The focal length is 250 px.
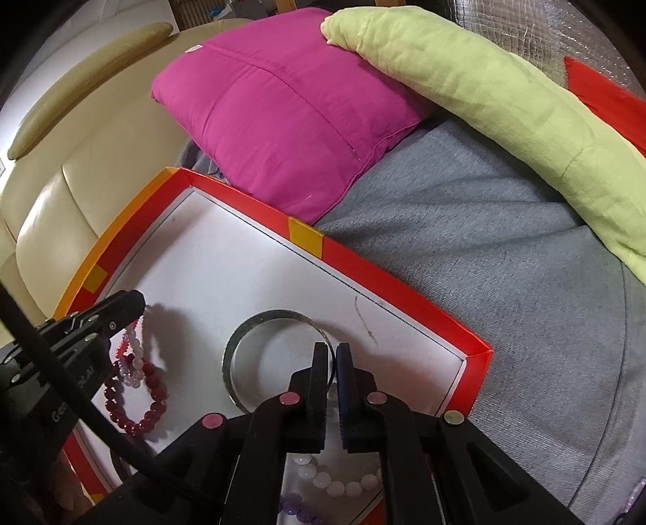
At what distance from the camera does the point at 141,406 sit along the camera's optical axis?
0.390 feet

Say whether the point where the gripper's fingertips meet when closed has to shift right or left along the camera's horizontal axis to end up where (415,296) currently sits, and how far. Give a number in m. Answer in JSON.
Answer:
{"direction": "right", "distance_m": 0.044}

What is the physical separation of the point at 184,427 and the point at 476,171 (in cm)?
35.0

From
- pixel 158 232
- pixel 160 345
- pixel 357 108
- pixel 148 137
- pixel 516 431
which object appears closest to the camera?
pixel 516 431

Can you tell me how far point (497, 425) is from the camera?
0.105 meters

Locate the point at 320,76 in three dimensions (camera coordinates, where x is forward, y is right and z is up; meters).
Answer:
(0.195, -0.007, 0.221)

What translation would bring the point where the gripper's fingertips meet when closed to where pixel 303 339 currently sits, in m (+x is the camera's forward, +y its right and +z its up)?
(0.009, -0.014, 0.005)

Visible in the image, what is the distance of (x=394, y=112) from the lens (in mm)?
221

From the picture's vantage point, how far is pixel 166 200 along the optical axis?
17.6 cm

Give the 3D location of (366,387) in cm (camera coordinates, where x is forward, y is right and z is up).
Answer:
(9.0, 1.5, -4.0)

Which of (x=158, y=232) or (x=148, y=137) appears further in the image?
(x=148, y=137)

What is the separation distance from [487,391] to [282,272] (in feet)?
0.494

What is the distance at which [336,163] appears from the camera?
0.223 meters

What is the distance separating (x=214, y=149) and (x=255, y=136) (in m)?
0.056

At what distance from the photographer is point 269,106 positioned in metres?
0.196

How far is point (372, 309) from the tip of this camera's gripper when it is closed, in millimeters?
37

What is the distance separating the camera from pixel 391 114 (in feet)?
0.728

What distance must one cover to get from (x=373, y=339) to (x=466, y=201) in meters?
0.154

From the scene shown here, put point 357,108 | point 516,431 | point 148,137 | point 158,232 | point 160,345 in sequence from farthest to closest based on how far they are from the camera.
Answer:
point 148,137, point 357,108, point 158,232, point 160,345, point 516,431

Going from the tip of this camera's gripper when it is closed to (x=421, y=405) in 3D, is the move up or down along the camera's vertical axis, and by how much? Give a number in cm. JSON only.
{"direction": "down", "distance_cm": 3.0}

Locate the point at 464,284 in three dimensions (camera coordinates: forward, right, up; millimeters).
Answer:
(154, 95, 0)

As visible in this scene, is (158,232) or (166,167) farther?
(166,167)

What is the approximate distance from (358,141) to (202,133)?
178mm

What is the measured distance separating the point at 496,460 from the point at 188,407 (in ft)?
0.509

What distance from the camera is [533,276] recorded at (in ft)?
0.470

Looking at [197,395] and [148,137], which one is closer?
[197,395]

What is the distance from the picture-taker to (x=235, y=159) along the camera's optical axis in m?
0.209
